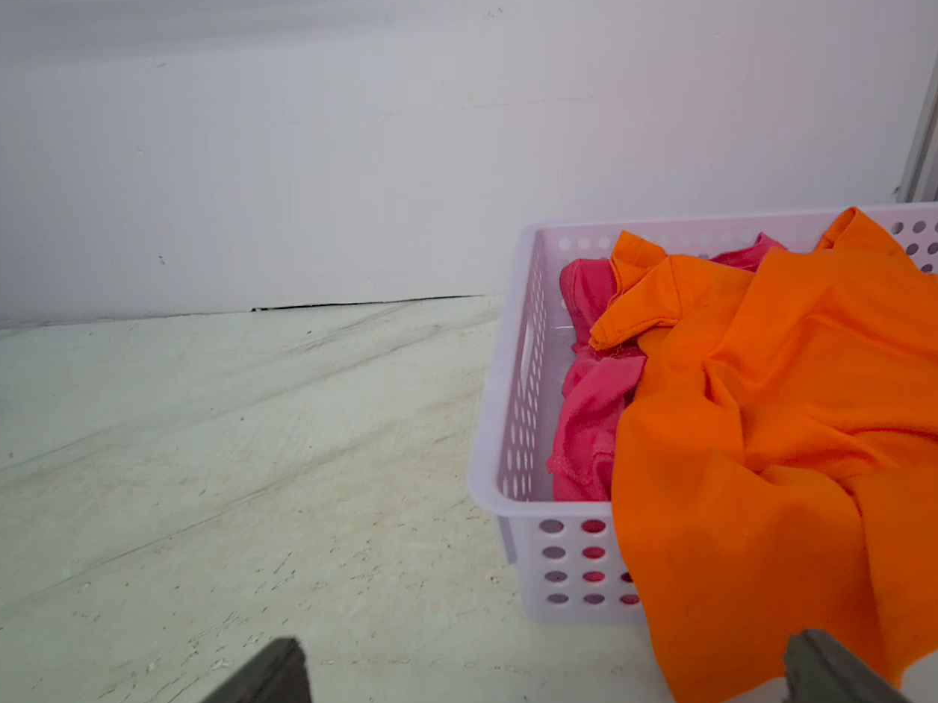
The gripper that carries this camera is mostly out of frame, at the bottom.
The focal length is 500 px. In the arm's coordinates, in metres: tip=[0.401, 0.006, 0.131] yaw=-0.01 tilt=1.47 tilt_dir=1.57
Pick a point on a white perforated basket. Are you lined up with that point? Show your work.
White perforated basket: at (508, 433)
Where the gripper would land, going straight down: below the image
Offset right in the image ≈ -0.018 m
Offset up in the image ≈ 0.111 m
Image right, in the arm's axes = (cos(yaw), sin(yaw)) = (cos(-0.01), sin(-0.01)) = (1.000, -0.010)
Image up, in the arm's axes = (-sin(yaw), cos(yaw)) = (0.010, 1.000)
Move = offset right · image right + offset up · image up = -0.018 · (1.000, -0.010) + 0.111 · (0.010, 1.000) = (-0.017, 0.111) m
Target = tip + move = (0.401, 0.006) + (-0.017, 0.111) = (0.384, 0.117) m
Length of the move = √((-0.017)² + 0.111²) = 0.112 m
Lined up (within 0.02 m)? 0.112 ≥ 0.02, so no
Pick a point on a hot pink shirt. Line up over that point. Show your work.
Hot pink shirt: at (587, 416)
Where the gripper would land, going straight down: below the image
Offset right in the image ≈ 0.016 m
Offset up in the image ≈ 0.136 m
Image right, in the arm's axes = (cos(yaw), sin(yaw)) = (cos(-0.01), sin(-0.01)) = (1.000, -0.010)
Image up, in the arm's axes = (-sin(yaw), cos(yaw)) = (0.010, 1.000)
Move = offset right · image right + offset up · image up = 0.016 · (1.000, -0.010) + 0.136 · (0.010, 1.000) = (0.017, 0.136) m
Target = tip + move = (0.401, 0.006) + (0.017, 0.136) = (0.418, 0.142) m
Length of the move = √(0.017² + 0.136²) = 0.137 m
Lined up already (within 0.02 m)? 0.137 ≥ 0.02, so no
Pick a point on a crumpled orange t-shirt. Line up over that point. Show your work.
Crumpled orange t-shirt: at (843, 401)
Where the gripper would land, going straight down: below the image
Offset right in the image ≈ 0.134 m
Offset up in the image ≈ 0.137 m
Image right, in the arm's axes = (cos(yaw), sin(yaw)) = (cos(-0.01), sin(-0.01)) = (1.000, -0.010)
Image up, in the arm's axes = (-sin(yaw), cos(yaw)) = (0.010, 1.000)
Move = offset right · image right + offset up · image up = 0.134 · (1.000, -0.010) + 0.137 · (0.010, 1.000) = (0.135, 0.136) m
Target = tip + move = (0.401, 0.006) + (0.135, 0.136) = (0.536, 0.142) m
Length of the move = √(0.135² + 0.136²) = 0.192 m
Lined up already (within 0.02 m)? 0.192 ≥ 0.02, so no
